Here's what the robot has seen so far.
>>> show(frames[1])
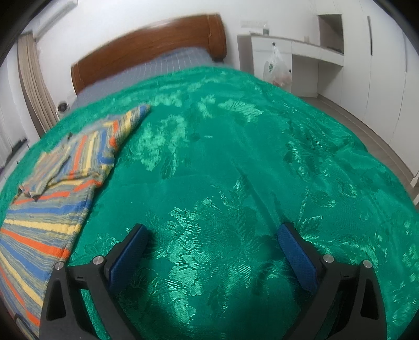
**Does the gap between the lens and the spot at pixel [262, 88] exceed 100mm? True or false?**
true

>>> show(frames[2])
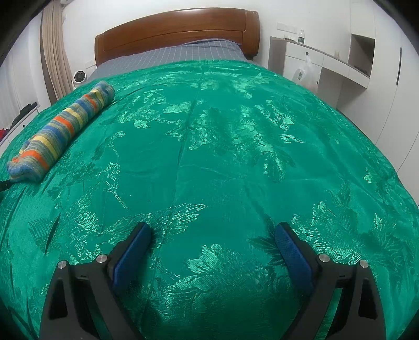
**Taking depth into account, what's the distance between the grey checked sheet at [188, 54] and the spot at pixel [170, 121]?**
1200mm

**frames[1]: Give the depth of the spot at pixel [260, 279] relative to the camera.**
76mm

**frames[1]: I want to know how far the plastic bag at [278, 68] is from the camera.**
1079mm

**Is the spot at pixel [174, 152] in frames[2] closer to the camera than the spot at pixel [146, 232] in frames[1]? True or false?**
false

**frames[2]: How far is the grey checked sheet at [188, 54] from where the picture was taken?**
974mm

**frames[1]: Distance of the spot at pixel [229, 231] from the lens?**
99mm

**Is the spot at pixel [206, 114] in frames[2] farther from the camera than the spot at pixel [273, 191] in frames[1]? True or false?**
true

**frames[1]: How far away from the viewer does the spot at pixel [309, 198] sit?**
103mm

